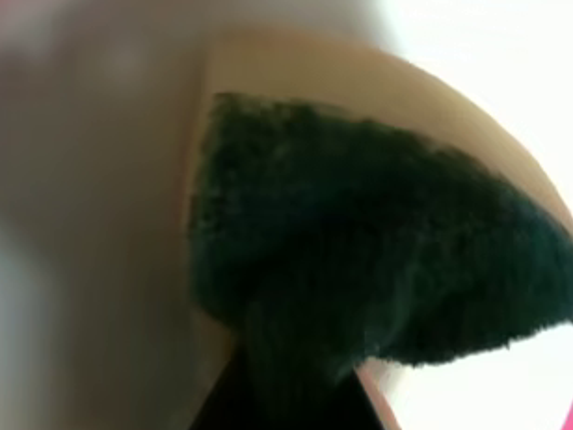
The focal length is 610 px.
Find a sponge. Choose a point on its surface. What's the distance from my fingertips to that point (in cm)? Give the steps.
Where the fingertips would meet: at (284, 376), depth ~ 9.5 cm
Sponge: at (387, 241), depth ~ 8.0 cm
Ahead = object depth - fingertip depth = 8.0 - 9.5 = -1.5 cm
Right of the fingertips ~ 1.4 cm
Down from the fingertips ~ -2.3 cm
Distance = sqrt(ahead**2 + right**2 + down**2) = sqrt((-1.5)**2 + 1.4**2 + (-2.3)**2) = 3.1 cm
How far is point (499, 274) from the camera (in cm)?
8.8
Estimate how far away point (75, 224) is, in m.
0.078
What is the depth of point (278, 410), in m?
0.075
